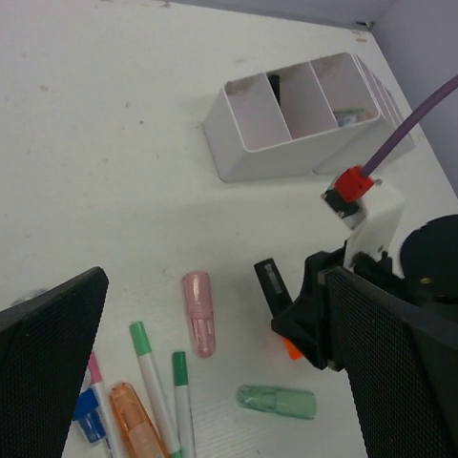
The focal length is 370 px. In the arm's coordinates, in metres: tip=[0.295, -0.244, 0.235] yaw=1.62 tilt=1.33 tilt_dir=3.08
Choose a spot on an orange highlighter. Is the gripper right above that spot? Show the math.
Orange highlighter: pixel (139, 434)
Spot straight below the gripper: (117, 362)
Offset right in the image ~ 0.024 m
Offset up in the image ~ -0.057 m
Image right, in the arm's axes = (cos(yaw), sin(yaw)) = (cos(1.62), sin(1.62)) = (-0.049, 0.999)
Image up, in the arm's axes = (-sin(yaw), cos(yaw)) = (-0.999, -0.049)
Move = offset right * image right + offset up * image up = 0.024 * (-0.049, 0.999) + (-0.057) * (-0.999, -0.049) = (0.056, 0.027) m
Goal = tip + move = (0.295, -0.244) + (0.056, 0.027) = (0.351, -0.217) m
Distance to move = sqrt(0.056**2 + 0.027**2) = 0.062 m
Lined up (within 0.02 m)? 0.062 >= 0.02, so no
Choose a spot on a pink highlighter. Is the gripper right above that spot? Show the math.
Pink highlighter: pixel (197, 283)
Spot straight below the gripper: (117, 362)
Offset right in the image ~ 0.067 m
Offset up in the image ~ 0.079 m
Image right, in the arm's axes = (cos(yaw), sin(yaw)) = (cos(1.62), sin(1.62)) = (-0.049, 0.999)
Image up, in the arm's axes = (-sin(yaw), cos(yaw)) = (-0.999, -0.049)
Move = offset right * image right + offset up * image up = 0.067 * (-0.049, 0.999) + 0.079 * (-0.999, -0.049) = (-0.082, 0.063) m
Goal = tip + move = (0.295, -0.244) + (-0.082, 0.063) = (0.213, -0.181) m
Distance to move = sqrt((-0.082)**2 + 0.063**2) = 0.103 m
Lined up (within 0.02 m)? 0.103 >= 0.02, so no
